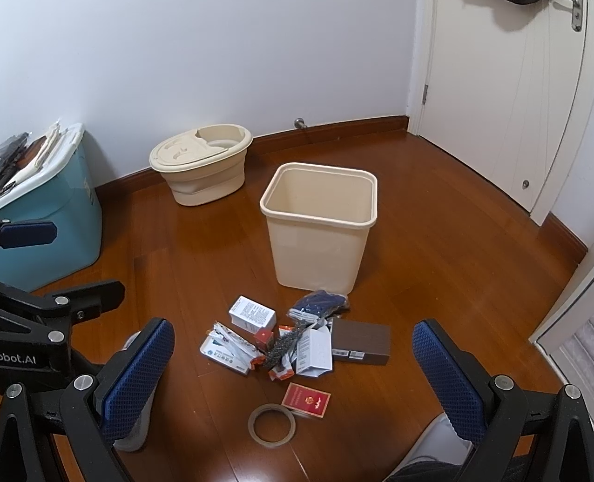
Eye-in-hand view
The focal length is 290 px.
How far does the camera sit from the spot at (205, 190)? 37.5 in
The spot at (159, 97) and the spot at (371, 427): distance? 48.4 in
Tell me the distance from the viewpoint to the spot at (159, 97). 35.9 in
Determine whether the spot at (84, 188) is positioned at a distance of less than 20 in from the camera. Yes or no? No
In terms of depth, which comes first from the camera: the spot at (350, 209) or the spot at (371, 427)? The spot at (371, 427)
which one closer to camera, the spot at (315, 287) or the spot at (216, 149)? The spot at (315, 287)
